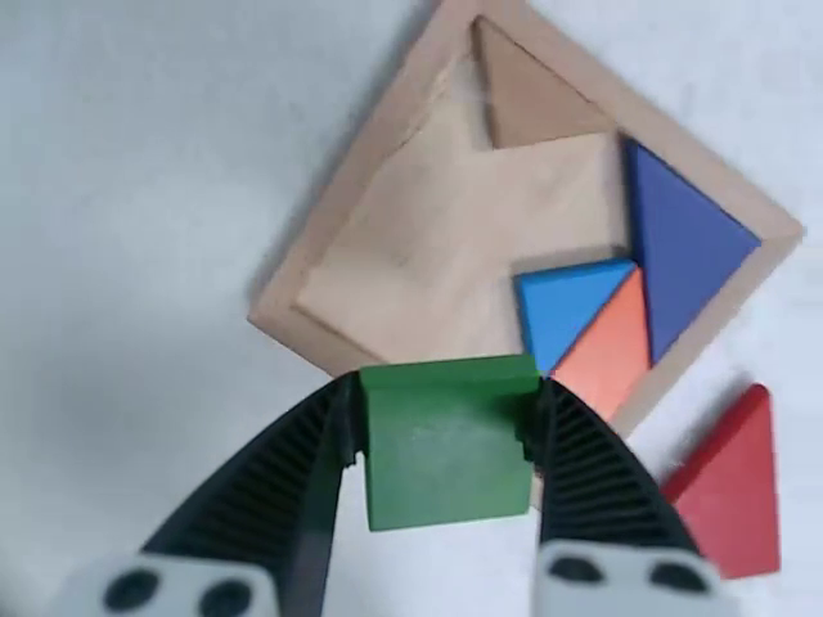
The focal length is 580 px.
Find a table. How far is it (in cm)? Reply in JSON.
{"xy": [130, 193], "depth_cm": 17.5}
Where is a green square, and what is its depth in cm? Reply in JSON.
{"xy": [448, 451], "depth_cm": 12.8}
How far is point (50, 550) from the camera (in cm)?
21.1
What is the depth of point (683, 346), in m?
0.178
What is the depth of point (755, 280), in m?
0.172
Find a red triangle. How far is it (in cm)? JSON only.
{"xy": [733, 489], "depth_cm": 19.1}
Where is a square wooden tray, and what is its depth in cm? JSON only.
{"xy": [425, 232], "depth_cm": 17.5}
